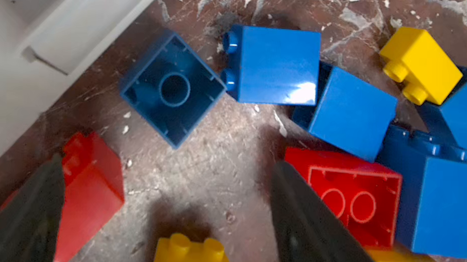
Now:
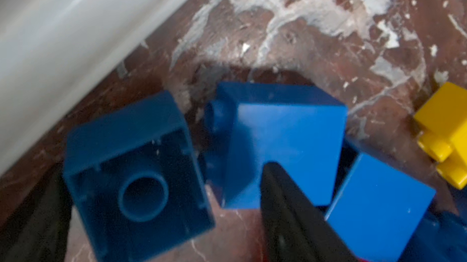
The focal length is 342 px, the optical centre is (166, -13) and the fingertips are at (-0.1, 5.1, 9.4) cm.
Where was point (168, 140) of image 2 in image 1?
[186, 50]
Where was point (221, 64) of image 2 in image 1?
[232, 12]
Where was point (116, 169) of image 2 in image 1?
[155, 73]
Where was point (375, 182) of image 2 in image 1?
[348, 89]
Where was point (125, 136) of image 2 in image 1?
[159, 48]
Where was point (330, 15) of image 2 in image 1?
out of view
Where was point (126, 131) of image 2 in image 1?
[160, 46]
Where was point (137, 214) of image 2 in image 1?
[171, 102]
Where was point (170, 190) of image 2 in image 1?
[191, 85]
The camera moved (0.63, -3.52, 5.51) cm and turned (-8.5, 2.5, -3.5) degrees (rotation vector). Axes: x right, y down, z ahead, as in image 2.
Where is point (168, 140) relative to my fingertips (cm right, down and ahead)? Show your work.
In image 1: (186, 50)
Lens distortion: small
With the camera's turn undone = (186, 50) rotated by (8.5, -2.5, 3.5) degrees = (169, -1)
Shift in y = -1 − 140 = -141 px
Pixels from centre = -1 − (-13) = 12 px
Depth = (focal length × move down − pixels from centre × move ahead) / shift = (342 × (-3.52) − 12 × 5.51) / (-141) = (-1203.84 − 66.12) / (-141) = -1269.96 / (-141) = 9.0 cm
Right of the camera ≈ 0.0 cm
Down from the camera ≈ 3.8 cm
From the fingertips = (right, down, depth) − fingertips = (0.0, 3.8, 9.0) − (-0.1, 5.1, 9.4) = (0.1, -1.3, -0.4) cm
Would the fingertips close on that exact spot? maybe
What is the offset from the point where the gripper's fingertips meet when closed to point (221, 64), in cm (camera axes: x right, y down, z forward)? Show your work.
In image 1: (232, 12)
Lens distortion: small
With the camera's turn undone = (232, 12) rotated by (8.5, -2.5, 3.5) degrees = (217, -35)
Shift in y = -35 − 64 = -99 px
Pixels from centre = -35 − (-13) = -22 px
Depth = (focal length × move down − pixels from centre × move ahead) / shift = (342 × (-3.52) − (-22) × 5.51) / (-99) = (-1203.84 − (-121.22)) / (-99) = -1082.62 / (-99) = 10.9 cm
Right of the camera ≈ 1.8 cm
Down from the camera ≈ 2.3 cm
From the fingertips = (right, down, depth) − fingertips = (1.8, 2.3, 10.9) − (-0.1, 5.1, 9.4) = (1.9, -2.8, 1.5) cm
Would the fingertips close on that exact spot? no
